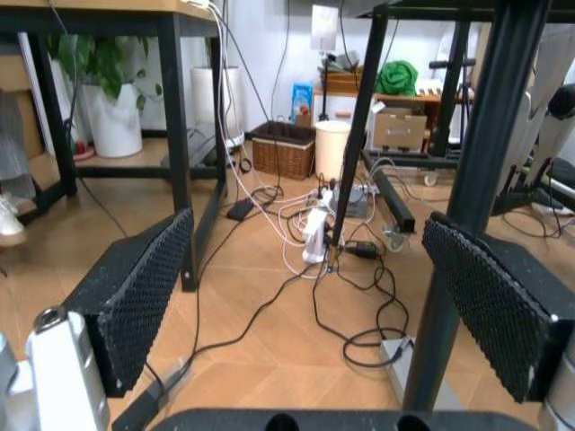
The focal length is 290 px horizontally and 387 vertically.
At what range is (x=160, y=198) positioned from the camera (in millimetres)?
1705

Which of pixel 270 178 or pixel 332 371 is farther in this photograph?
pixel 270 178

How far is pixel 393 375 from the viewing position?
2.645 feet

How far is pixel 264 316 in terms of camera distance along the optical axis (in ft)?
3.295

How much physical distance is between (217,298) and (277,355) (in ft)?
0.988

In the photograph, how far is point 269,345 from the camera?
0.912 meters

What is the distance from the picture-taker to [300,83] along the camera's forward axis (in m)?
2.348

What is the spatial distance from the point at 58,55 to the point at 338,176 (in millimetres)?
1945

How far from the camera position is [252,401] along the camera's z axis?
0.767m

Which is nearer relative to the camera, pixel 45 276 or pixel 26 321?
pixel 26 321

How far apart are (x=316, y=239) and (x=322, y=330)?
330mm

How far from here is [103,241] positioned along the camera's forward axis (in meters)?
1.326

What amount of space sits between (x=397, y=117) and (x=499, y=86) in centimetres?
190.2

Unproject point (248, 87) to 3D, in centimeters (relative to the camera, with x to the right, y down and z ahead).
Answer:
(-33.6, -84.7, 253.5)

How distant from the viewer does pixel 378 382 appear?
0.820 metres

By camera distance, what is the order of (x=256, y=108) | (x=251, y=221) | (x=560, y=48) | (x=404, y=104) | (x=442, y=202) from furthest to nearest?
(x=256, y=108)
(x=404, y=104)
(x=442, y=202)
(x=251, y=221)
(x=560, y=48)

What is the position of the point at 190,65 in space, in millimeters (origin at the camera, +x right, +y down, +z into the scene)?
(-819, -972, 2471)

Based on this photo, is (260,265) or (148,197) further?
(148,197)

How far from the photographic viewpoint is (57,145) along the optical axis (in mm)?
1580

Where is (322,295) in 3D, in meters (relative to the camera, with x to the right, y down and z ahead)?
(0.133, 0.222, 1.095)

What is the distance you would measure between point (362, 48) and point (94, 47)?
199.4cm

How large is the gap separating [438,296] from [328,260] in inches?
32.57

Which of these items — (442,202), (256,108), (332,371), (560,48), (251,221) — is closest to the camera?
(332,371)
